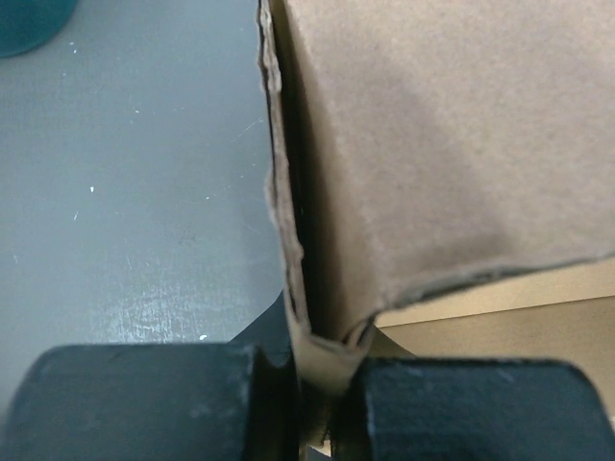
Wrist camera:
[request] What's the distance from my viewpoint to pixel [261, 122]? Reply in plain English.
[reply] Close to 0.22 m.
[request] What's the distance from my viewpoint to pixel [103, 14]? Reply in plain English.
[reply] Close to 0.22 m.
[request] What's the distance from my viewpoint to pixel [252, 242]? Reply in plain English.
[reply] Close to 0.21 m.
[request] What's the distance from my viewpoint to pixel [149, 258]? Reply in plain English.
[reply] Close to 0.21 m.
